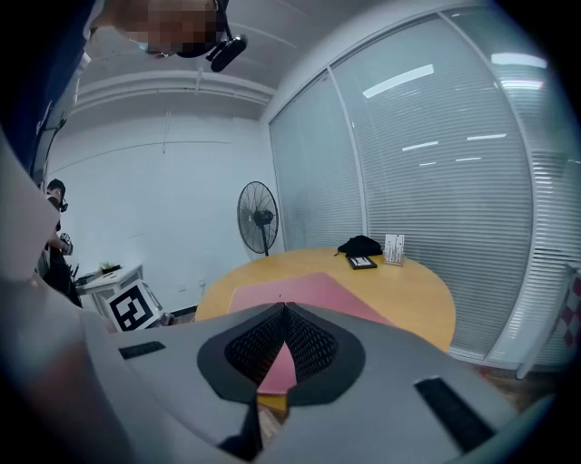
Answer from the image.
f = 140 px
Query: Camera-wise, the point at x=272, y=109 or the point at x=226, y=299, which is closer?
Result: point at x=226, y=299
Query: Camera-wise, the point at x=268, y=126 or the point at x=264, y=297, which is closer?
Result: point at x=264, y=297
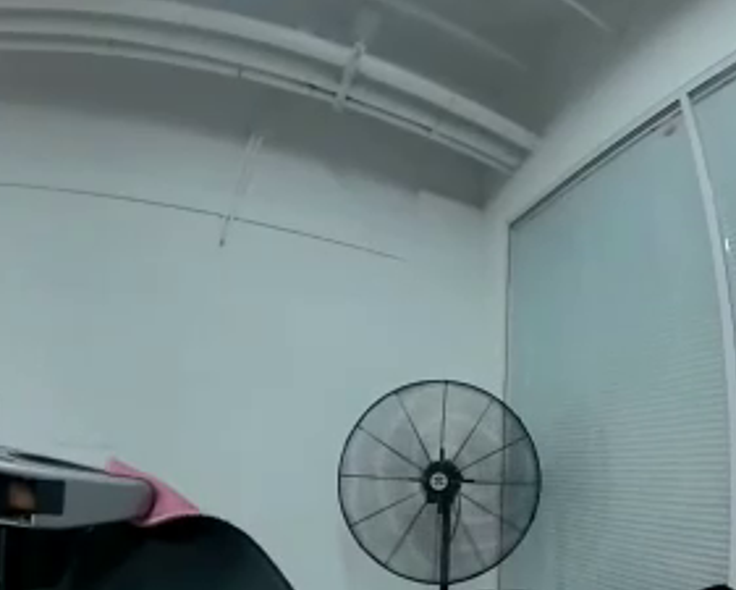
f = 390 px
Query: Camera-wise, the point at x=420, y=470 or the point at x=430, y=268, which is closer?
Result: point at x=420, y=470
Query: Camera-wise, the point at x=692, y=502 or the point at x=278, y=66, which is closer?
Result: point at x=692, y=502
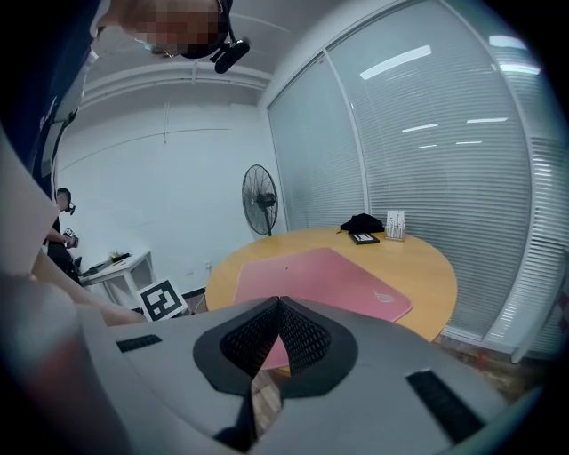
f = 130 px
Query: Camera-wise, the point at x=187, y=251 or the point at x=329, y=229, which is closer?
Result: point at x=329, y=229
Query: Camera-wise, the point at x=297, y=204 or the point at x=289, y=291, which is closer?
Result: point at x=289, y=291
